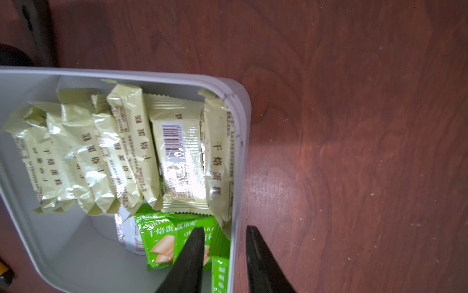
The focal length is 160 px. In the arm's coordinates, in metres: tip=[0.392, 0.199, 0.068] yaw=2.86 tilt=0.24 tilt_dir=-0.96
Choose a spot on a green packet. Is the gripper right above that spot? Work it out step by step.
Green packet: at (220, 269)
Where the gripper would land: (229, 238)
Error right in the picture ≈ -0.007 m
Error up in the picture ≈ -0.027 m
Picture right, in the arm's axes = (cos(yaw), sin(yaw)) = (cos(2.86), sin(2.86)) = (-0.961, 0.278)
Picture up, in the arm's axes = (-sin(yaw), cos(yaw)) = (-0.278, -0.961)
Move = error right × picture right + error up × picture up = -0.007 × (-0.961, 0.278) + (-0.027) × (-0.278, -0.961) = (0.014, 0.024) m
Goal = tip + move = (0.392, 0.199) + (0.014, 0.024) = (0.406, 0.223) m
Distance to move = √(0.014² + 0.024²) = 0.028 m
Lined up (within 0.02 m)? 0.028 ≥ 0.02, so no
